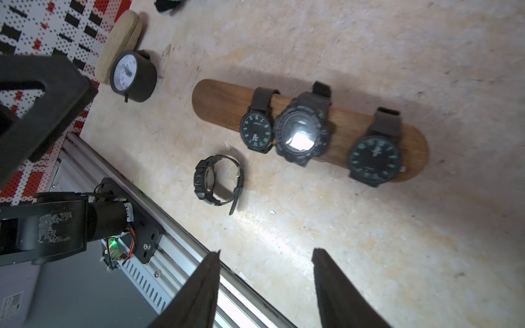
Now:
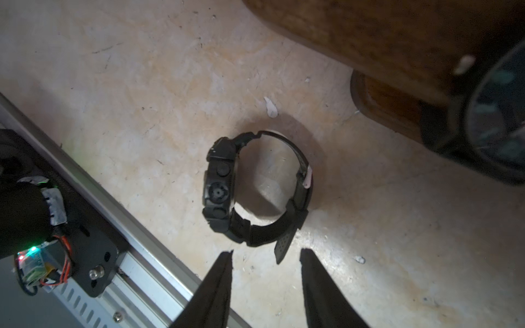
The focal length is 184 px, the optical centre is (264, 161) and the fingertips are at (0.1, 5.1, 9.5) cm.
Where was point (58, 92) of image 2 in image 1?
[133, 155]
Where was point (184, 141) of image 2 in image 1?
[191, 168]
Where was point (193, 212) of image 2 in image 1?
[195, 204]
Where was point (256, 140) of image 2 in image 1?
[220, 161]
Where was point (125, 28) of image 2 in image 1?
[165, 121]
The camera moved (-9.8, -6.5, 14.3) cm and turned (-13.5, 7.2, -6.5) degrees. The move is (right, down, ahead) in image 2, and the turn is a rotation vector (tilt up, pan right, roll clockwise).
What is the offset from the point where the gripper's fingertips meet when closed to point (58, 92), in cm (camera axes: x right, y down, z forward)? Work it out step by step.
Same point in image 1: (133, 155)
Lens distortion: small
Corrected for the turn = (133, 155) rotated by (13.5, -7.2, 6.5) degrees = (91, 88)
Disparity in x = 91 - 58 = 33 px
Pixels from centre = 91 - 264 = -173 px
Depth = (focal length * move right - pixels from centre * move ahead) / disparity = (184 * (-9.8) - (-173) * 14.3) / 33 = (-1803.2 - (-2473.9)) / 33 = 670.7 / 33 = 20.3 cm
Right of the camera ~ -22.8 cm
Down from the camera ~ -7.1 cm
Offset = (right, down, depth) - fingertips = (-22.8, -7.1, 20.3) - (0.1, 5.1, 9.5) = (-22.9, -12.2, 10.8) cm
Between the fingers? no
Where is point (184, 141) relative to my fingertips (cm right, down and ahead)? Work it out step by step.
Same point in image 1: (191, 168)
Lens distortion: small, but non-square pixels can throw off triangulation
Estimated depth ~ 16.4 cm
Right of the camera ~ -7.1 cm
Down from the camera ~ -1.6 cm
Offset = (right, down, depth) - fingertips = (-7.1, -1.6, 16.4) - (0.1, 5.1, 9.5) = (-7.2, -6.7, 6.9) cm
Between the fingers? no
